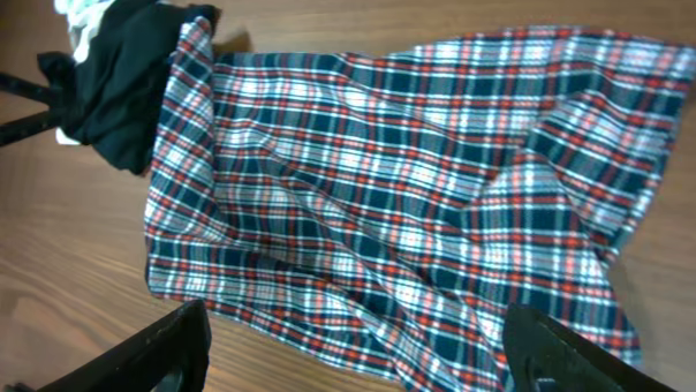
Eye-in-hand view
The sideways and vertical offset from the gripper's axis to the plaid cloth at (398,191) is 1.3 inches to the right and 4.1 inches down.
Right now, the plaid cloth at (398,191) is 12.3 inches from the gripper tips.
